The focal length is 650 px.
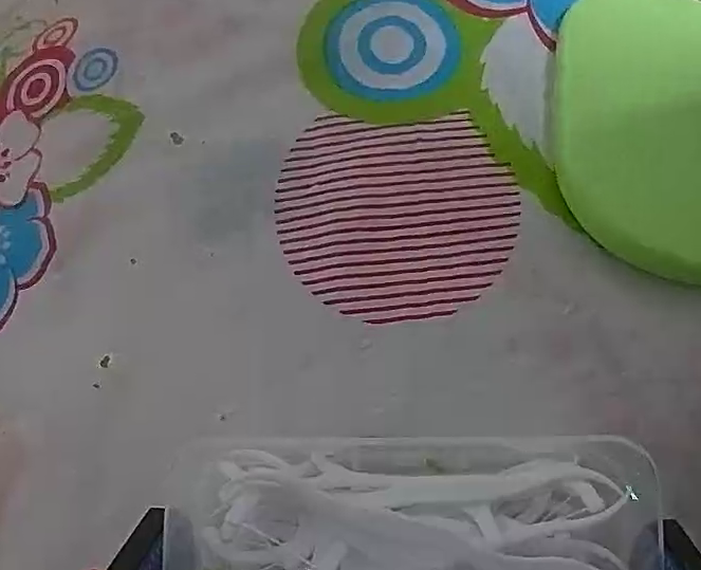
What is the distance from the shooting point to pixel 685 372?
128mm

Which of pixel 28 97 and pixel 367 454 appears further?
pixel 28 97

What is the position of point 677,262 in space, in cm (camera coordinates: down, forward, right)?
(-0.6, 13.1, 7.2)

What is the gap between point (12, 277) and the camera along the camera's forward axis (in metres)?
0.16

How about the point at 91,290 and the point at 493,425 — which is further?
the point at 91,290

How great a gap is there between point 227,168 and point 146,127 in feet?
0.10

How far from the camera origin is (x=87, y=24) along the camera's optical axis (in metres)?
0.19

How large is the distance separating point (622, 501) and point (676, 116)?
96mm

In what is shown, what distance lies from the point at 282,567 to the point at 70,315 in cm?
8.6

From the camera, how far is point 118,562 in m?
0.09

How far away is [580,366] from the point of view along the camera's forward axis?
13.2cm

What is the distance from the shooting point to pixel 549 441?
0.379 feet

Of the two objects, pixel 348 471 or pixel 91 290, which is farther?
pixel 91 290

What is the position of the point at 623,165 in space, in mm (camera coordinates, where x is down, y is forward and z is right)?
(-29, 141, 63)

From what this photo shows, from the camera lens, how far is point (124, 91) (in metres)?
0.18

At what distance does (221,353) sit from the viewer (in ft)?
0.47

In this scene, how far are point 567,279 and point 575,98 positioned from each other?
47 millimetres

